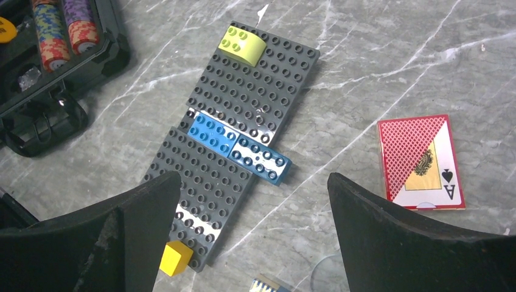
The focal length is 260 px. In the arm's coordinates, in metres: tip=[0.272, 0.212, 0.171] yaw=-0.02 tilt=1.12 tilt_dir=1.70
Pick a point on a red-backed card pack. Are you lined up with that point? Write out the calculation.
Red-backed card pack: at (423, 188)
Where the gripper would land if lowered vertically: (299, 192)
Offset right in the picture ≈ 0.122 m
Offset up in the picture ≈ 0.001 m
Picture right, in the arm's axes = (cos(yaw), sin(yaw)) = (cos(-0.02), sin(-0.02)) = (1.000, -0.020)
Picture up, in the arm's axes = (-sin(yaw), cos(yaw)) = (0.020, 1.000)
Move = offset right × picture right + offset up × picture up = 0.122 × (1.000, -0.020) + 0.001 × (0.020, 1.000) = (0.122, -0.001) m
Target = tip + move = (0.272, 0.212) + (0.122, -0.001) = (0.394, 0.211) m
Length of the move = √(0.122² + (-0.001)²) = 0.122 m
Lined up (within 0.02 m)? 0.122 ≥ 0.02, so no
